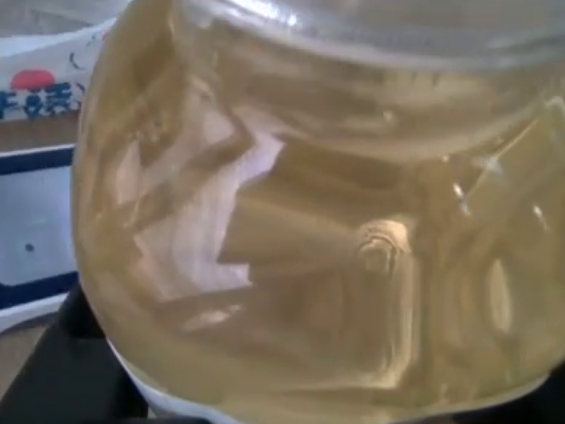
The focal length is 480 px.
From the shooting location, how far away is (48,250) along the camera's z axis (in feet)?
0.851

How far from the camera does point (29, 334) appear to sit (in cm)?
29.1

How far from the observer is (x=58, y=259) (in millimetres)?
260

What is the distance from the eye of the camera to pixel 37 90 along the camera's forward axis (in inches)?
12.01

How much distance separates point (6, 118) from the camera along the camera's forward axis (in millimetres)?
316

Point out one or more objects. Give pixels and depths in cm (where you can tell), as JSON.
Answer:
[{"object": "scanner", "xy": [5, 241], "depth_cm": 24.9}, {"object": "bottle", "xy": [344, 205]}]

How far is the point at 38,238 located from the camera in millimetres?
259

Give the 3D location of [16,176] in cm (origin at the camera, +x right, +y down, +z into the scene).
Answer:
(-15.5, -2.1, 26.4)

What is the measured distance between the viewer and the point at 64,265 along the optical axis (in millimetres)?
261

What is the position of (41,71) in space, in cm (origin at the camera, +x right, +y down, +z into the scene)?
(-15.4, -9.0, 29.3)

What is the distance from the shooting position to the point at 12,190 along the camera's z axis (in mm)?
261
